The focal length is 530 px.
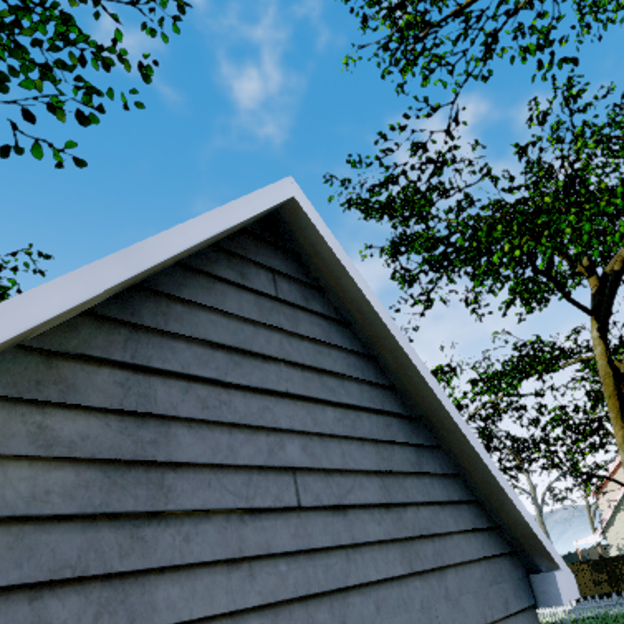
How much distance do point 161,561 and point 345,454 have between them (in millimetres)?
1554

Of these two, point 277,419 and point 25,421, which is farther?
point 277,419

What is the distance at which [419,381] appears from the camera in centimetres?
451

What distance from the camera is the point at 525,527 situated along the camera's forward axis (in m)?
4.81

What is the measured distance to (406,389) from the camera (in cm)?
461

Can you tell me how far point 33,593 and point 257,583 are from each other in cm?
110

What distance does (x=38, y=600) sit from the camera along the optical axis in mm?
2217

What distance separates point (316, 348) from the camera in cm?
409

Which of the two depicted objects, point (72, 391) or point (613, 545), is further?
point (613, 545)

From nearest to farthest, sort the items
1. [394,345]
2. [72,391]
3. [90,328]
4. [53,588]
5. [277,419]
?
[53,588] → [72,391] → [90,328] → [277,419] → [394,345]

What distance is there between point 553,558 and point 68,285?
4889 millimetres

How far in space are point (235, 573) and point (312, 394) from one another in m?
1.33

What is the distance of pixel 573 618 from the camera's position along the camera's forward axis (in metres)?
23.0

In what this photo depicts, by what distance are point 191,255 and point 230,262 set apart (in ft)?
1.07

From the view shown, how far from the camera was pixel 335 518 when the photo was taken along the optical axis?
3482 mm

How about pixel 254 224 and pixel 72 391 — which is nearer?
pixel 72 391

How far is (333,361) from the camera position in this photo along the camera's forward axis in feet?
13.6

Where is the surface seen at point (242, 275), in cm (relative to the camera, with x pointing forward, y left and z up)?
(383, 46, 24)

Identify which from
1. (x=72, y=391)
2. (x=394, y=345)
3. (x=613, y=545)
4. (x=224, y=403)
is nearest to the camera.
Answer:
(x=72, y=391)

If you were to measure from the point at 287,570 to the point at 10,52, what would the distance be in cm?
274

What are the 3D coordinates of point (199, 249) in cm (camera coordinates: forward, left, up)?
(356, 69, 39)

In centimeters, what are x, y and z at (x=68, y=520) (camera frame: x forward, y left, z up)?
(242, 102, -90)

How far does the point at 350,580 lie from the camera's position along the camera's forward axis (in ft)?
10.9
